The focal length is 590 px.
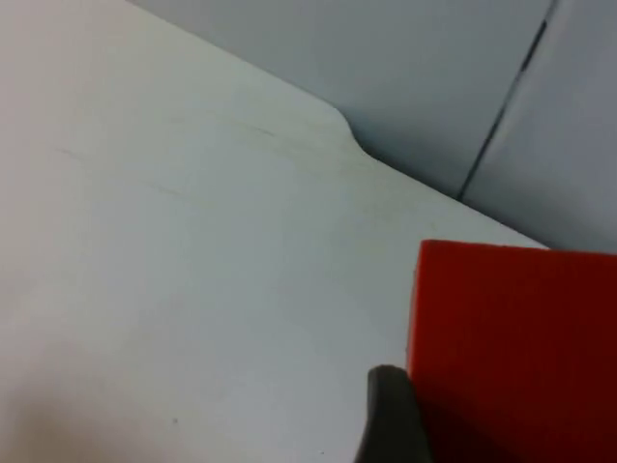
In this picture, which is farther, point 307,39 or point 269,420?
point 307,39

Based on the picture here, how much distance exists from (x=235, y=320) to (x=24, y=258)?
188 mm

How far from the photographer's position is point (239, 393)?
0.45 metres

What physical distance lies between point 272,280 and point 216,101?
190 millimetres

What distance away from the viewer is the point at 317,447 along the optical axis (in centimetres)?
43.7

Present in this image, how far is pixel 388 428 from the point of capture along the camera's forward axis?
8.6 centimetres

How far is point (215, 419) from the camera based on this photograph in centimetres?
44.6

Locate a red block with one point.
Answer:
[516,349]

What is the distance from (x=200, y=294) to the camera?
0.49m

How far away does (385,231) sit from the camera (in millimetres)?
509

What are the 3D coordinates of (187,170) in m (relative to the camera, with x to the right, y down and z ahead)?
(-0.110, -0.055, 0.534)

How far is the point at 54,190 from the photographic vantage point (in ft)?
1.73

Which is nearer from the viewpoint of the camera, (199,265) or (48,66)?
(199,265)

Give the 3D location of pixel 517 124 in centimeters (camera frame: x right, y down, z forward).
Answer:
(16.1, -8.3, 46.1)

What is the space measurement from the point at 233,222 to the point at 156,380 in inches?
5.73

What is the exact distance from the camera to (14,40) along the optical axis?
596mm

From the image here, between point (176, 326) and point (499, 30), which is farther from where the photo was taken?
point (176, 326)

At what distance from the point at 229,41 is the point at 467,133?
250 mm
